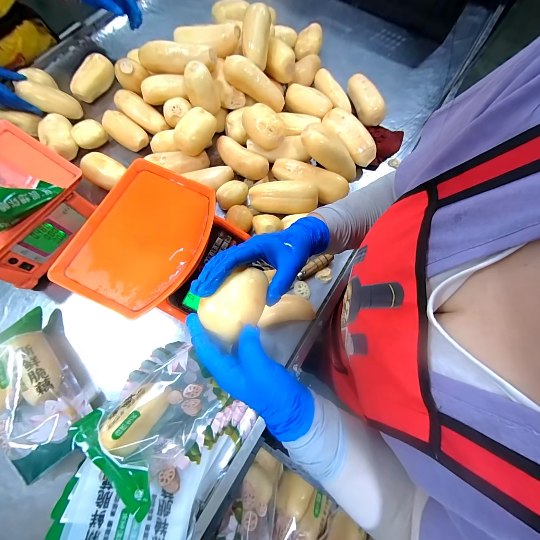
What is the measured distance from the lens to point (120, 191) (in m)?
0.472

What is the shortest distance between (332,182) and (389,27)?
74.1cm

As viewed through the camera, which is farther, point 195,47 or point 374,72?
point 374,72

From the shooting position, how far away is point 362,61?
0.806 m

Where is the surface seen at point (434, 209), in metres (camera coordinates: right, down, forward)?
(0.148, -0.054, 0.211)

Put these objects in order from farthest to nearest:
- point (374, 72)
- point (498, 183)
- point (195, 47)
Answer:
point (374, 72) → point (195, 47) → point (498, 183)

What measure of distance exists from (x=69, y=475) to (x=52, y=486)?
0.033m

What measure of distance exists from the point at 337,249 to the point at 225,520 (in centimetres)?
55.2

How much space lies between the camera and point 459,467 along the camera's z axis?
0.151 meters

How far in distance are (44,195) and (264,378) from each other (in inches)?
21.25

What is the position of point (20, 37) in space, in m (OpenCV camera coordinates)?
(-0.687, -0.641, 0.643)

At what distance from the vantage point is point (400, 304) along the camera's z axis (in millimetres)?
216

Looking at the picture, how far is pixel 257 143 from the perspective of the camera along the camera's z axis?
57.5cm

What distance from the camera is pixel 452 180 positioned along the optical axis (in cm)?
20.1

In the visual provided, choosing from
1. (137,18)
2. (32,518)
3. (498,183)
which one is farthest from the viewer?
(137,18)

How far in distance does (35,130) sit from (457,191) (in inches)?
36.66

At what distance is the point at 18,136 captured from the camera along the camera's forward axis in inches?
19.91

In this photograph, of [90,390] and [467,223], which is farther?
[90,390]

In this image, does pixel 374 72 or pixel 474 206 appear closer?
pixel 474 206

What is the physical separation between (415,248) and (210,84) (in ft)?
2.026

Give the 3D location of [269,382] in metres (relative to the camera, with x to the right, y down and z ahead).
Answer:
(0.000, 0.108, 0.223)

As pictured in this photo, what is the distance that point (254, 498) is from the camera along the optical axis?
1.616 ft

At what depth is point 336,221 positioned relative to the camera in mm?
328
